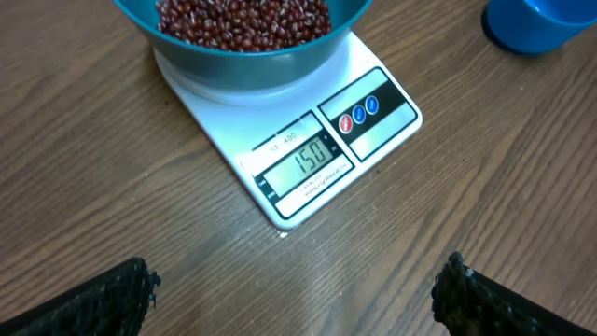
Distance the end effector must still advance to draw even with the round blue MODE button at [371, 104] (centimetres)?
17.1
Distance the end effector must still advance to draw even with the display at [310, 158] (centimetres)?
13.5
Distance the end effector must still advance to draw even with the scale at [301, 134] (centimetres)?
14.5
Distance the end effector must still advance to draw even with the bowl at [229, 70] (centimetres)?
10.2
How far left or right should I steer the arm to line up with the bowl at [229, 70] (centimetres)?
3.8 to the left
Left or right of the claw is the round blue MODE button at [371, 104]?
right
